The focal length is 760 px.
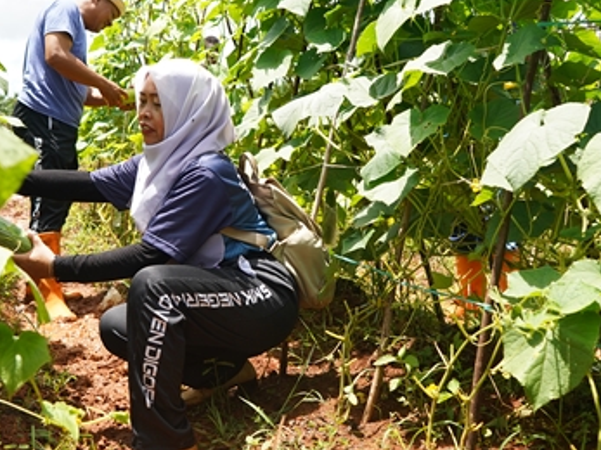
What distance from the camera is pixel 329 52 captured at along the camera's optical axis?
2350 mm

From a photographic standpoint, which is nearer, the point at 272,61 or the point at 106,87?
the point at 272,61

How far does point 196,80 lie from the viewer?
2.12m

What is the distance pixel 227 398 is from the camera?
89.5 inches

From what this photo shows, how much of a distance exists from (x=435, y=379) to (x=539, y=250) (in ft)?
1.59

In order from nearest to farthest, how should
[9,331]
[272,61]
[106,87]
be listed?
1. [9,331]
2. [272,61]
3. [106,87]

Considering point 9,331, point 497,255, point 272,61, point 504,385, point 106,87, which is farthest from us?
point 106,87

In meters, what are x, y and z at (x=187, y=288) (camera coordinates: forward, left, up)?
(1.90, 0.28, -0.16)

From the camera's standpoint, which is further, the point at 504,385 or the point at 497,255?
the point at 504,385

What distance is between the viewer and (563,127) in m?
1.36

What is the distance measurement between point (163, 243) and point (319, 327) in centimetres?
73

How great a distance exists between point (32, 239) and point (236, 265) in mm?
553

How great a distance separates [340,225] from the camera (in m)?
2.57

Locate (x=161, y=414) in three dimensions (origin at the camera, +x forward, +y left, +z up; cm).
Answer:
(187, 34, -46)

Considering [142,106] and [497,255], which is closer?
[497,255]

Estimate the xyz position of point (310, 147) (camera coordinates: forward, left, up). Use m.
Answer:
(2.39, -0.03, 0.24)

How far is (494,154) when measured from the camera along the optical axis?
1.41 m

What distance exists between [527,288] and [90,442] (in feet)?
3.68

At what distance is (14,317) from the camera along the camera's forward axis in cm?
262

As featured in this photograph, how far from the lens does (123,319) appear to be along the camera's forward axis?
2.17m

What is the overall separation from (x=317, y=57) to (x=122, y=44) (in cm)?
260

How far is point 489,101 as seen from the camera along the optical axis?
6.07 feet

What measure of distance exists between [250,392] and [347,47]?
3.55 ft
